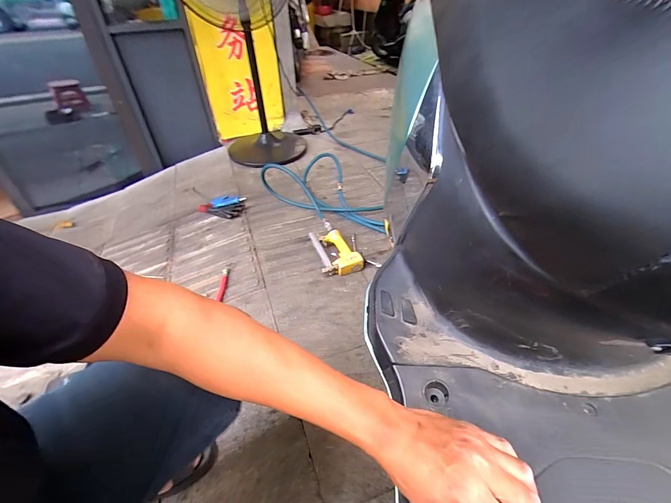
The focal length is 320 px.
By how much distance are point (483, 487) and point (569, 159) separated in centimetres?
26.0

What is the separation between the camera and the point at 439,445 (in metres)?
0.292

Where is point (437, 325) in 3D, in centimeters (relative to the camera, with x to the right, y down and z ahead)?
(13.0, 9.5, 41.2)

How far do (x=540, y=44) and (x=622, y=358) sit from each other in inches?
12.97

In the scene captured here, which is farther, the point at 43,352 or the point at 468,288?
the point at 468,288

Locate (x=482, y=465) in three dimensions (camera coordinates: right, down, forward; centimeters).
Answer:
(12.5, 18.2, 27.6)

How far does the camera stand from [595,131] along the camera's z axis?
7.45 inches

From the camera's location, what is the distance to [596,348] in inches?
13.25

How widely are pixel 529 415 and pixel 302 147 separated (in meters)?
1.647

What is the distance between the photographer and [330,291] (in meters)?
0.957

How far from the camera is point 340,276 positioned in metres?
1.004

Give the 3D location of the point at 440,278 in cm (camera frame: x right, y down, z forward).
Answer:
(12.5, 3.2, 38.4)

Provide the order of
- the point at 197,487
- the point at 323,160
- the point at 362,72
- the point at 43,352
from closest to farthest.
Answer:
the point at 43,352 < the point at 197,487 < the point at 323,160 < the point at 362,72

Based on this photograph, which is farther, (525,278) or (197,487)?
(197,487)

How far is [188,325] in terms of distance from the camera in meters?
0.291

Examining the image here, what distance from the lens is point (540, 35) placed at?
21.5cm

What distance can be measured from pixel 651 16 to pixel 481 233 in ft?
0.529

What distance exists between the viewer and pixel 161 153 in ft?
6.191

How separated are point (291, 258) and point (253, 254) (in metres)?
0.131

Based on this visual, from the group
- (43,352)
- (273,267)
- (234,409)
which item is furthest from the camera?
(273,267)

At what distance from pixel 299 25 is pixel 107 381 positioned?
2521mm

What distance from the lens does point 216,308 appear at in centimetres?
31.7

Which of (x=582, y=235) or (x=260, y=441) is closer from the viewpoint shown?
(x=582, y=235)
